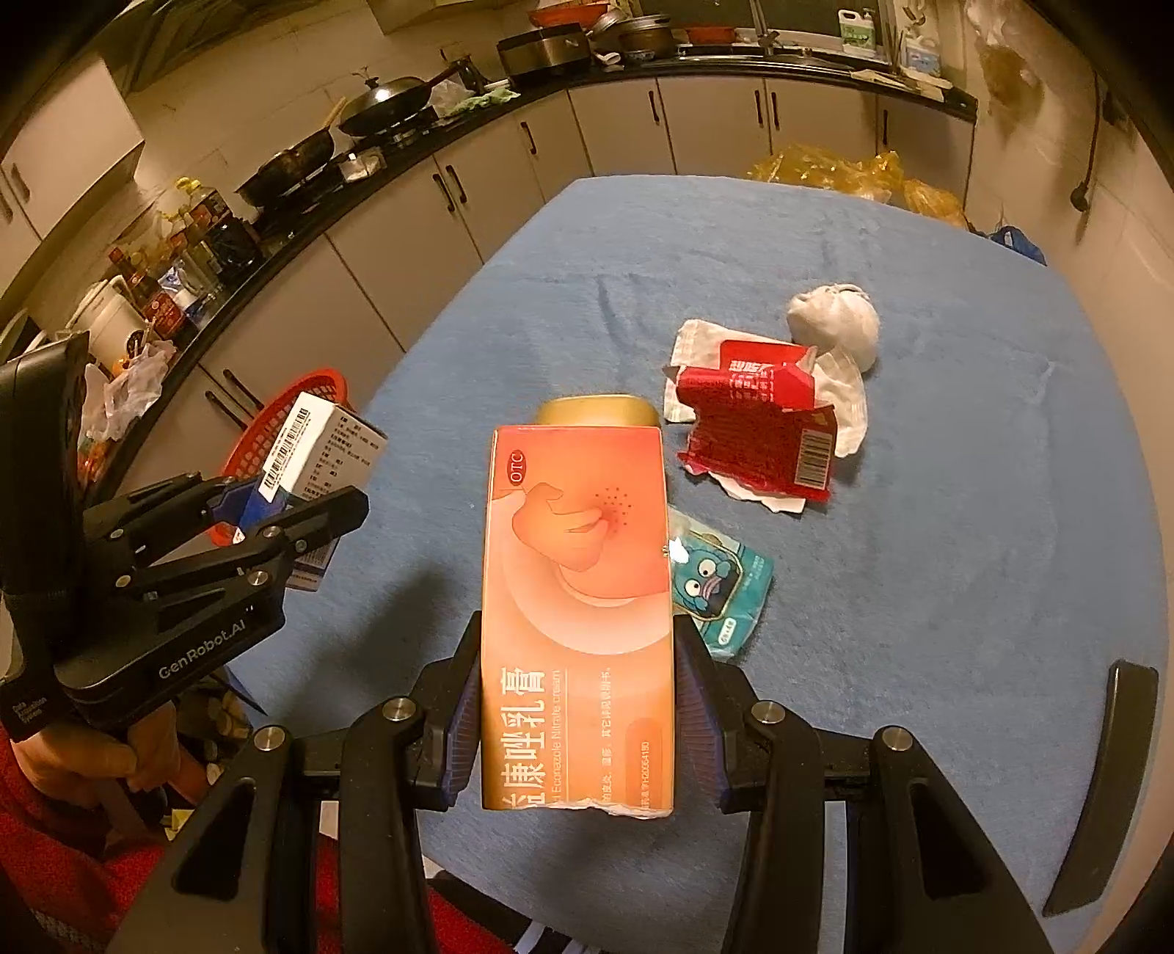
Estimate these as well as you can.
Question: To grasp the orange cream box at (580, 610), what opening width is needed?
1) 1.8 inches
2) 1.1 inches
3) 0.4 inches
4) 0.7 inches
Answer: 1) 1.8 inches

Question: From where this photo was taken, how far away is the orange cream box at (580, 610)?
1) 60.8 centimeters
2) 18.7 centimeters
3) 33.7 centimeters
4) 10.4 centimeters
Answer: 4) 10.4 centimeters

